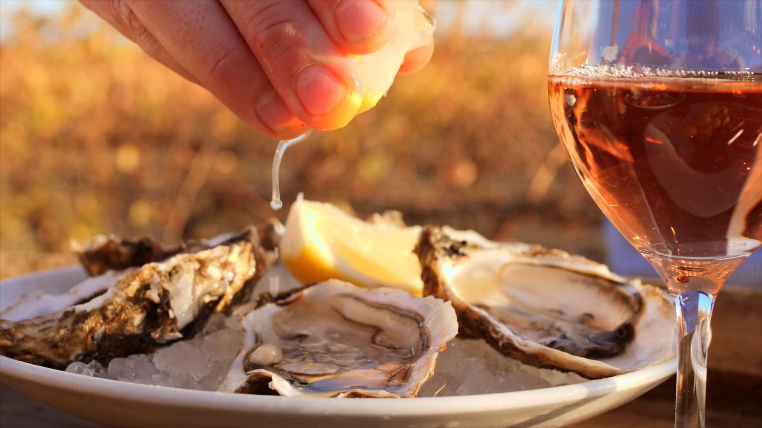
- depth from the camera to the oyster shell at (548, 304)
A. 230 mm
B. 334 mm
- B
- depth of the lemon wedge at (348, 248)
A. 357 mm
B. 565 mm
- A
